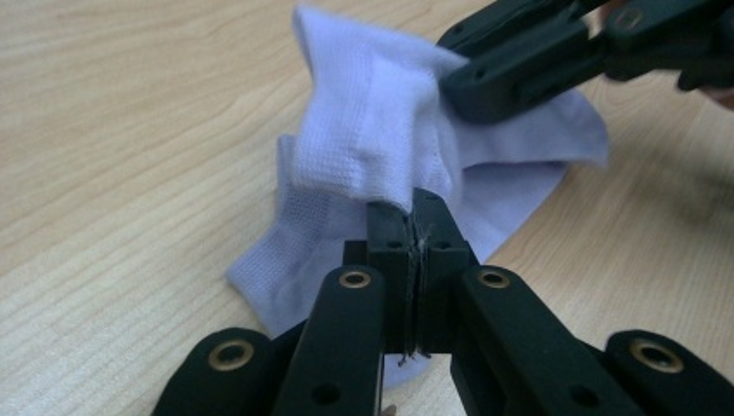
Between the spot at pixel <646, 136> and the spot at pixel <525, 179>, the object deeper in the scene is the spot at pixel <646, 136>.
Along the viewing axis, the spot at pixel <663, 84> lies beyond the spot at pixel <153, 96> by 3.5 inches.
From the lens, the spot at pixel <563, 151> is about 6.5 inches away.
